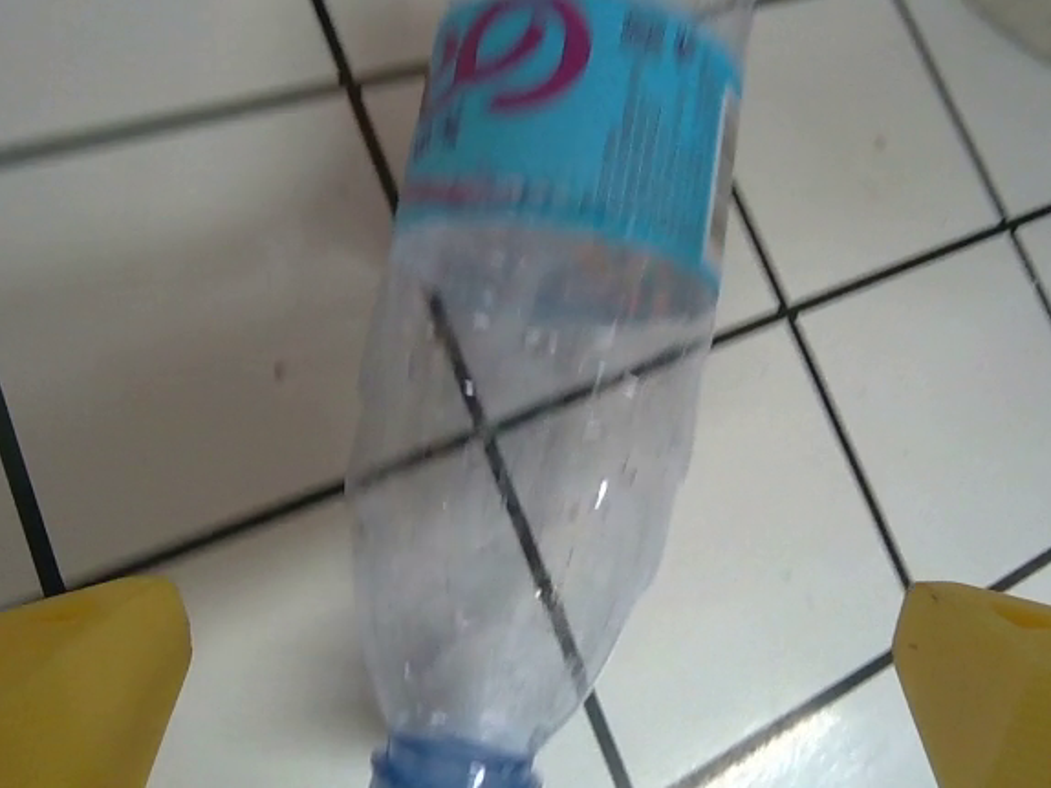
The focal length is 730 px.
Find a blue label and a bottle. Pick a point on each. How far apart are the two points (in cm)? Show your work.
Blue label: pixel (574, 114), depth ≈ 12.8 cm
Bottle: pixel (557, 261), depth ≈ 12.9 cm
Offset across the image ≈ 2.6 cm
Depth offset = 12.9 − 12.8 = 0.1 cm
Total distance = √(offset across the image² + depth offset²) = √(2.6² + 0.1²) = 2.6 cm
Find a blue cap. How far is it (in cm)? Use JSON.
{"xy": [414, 761], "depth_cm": 12.8}
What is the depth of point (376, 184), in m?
0.19
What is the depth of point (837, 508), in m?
0.21
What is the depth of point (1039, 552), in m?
0.22
